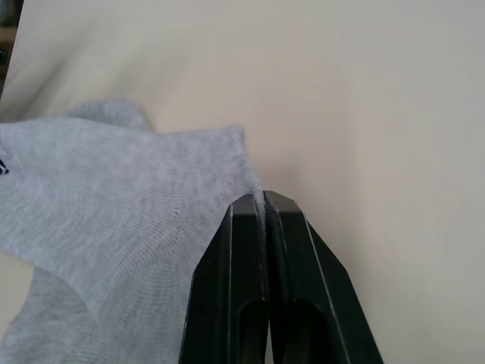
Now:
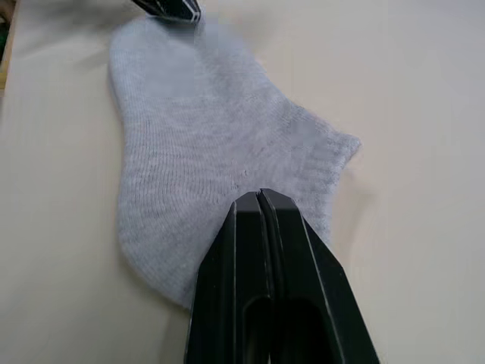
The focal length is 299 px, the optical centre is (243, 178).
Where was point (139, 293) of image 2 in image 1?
out of view
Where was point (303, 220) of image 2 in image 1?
on the gripper
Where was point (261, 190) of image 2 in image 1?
moved
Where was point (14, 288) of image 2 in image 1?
out of view
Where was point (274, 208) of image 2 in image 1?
on the gripper
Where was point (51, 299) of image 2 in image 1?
out of view
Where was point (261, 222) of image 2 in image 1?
on the gripper
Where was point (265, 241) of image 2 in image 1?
on the gripper
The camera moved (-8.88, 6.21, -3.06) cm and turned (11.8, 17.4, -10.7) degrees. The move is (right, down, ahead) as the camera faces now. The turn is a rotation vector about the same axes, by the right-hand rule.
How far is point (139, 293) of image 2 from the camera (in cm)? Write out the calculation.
Same point in image 1: out of view, so can't triangulate
Depth by eye ≈ 8.3 cm
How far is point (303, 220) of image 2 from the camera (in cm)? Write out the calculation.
Same point in image 1: it moves with the camera, so can't triangulate
Depth by eye ≈ 7.2 cm
